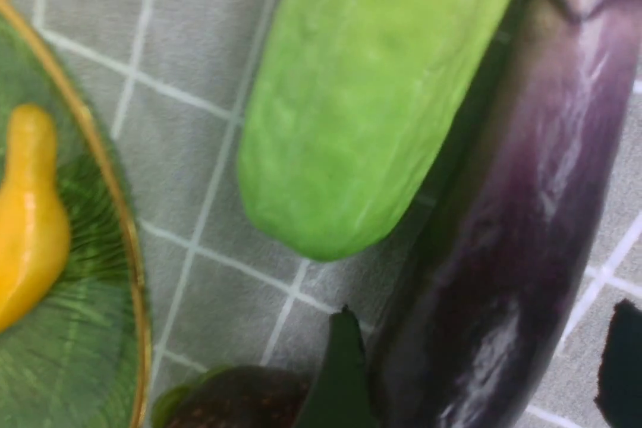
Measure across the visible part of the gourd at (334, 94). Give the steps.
Physical size ≈ 4.7 cm
Opposite edges: (261, 60), (442, 145)
Size in pixels = √((442 − 261)² + (145 − 60)²) = 200 px
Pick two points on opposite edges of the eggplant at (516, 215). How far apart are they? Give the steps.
Physical size ≈ 3.7 cm
Opposite edges: (446, 188), (591, 245)
Size in pixels = √((591 − 446)² + (245 − 188)²) = 156 px
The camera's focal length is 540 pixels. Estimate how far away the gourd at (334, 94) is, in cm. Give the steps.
Depth = focal length × physical size / size in pixels = 540 × 4.7 / 200 = 12.7 cm
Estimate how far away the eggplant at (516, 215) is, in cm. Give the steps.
Depth = focal length × physical size / size in pixels = 540 × 3.7 / 156 = 12.8 cm
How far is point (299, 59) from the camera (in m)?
0.120
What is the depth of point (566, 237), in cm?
12.5
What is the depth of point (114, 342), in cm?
21.7
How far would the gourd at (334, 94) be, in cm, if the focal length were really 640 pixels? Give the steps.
Depth = focal length × physical size / size in pixels = 640 × 4.7 / 200 = 15.0 cm
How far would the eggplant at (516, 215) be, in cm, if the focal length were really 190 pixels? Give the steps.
Depth = focal length × physical size / size in pixels = 190 × 3.7 / 156 = 4.5 cm
